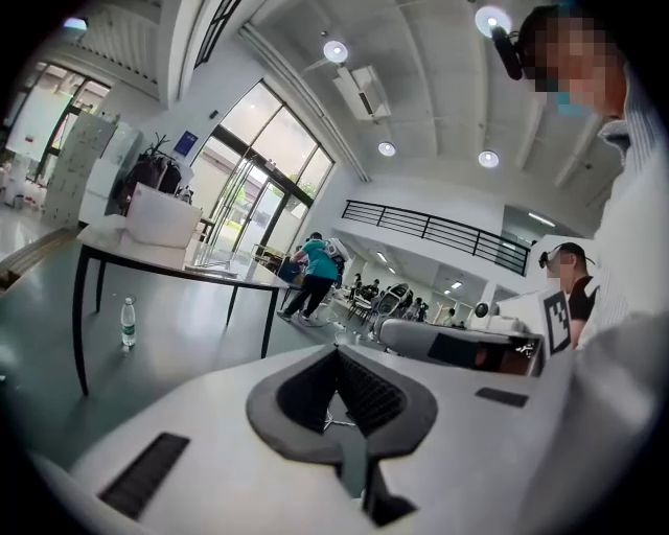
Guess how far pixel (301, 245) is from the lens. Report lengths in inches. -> I'd estimate 201.7 inches.
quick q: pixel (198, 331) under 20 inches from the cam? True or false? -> false
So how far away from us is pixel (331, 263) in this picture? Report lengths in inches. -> The camera is 91.2 inches from pixel (331, 263).
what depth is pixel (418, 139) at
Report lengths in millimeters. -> Pixel (418, 139) sits about 3888 millimeters away.
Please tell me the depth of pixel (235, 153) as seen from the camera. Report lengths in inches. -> I'd estimate 113.1 inches.
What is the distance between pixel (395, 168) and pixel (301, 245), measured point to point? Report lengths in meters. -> Somewhere around 4.539 meters.
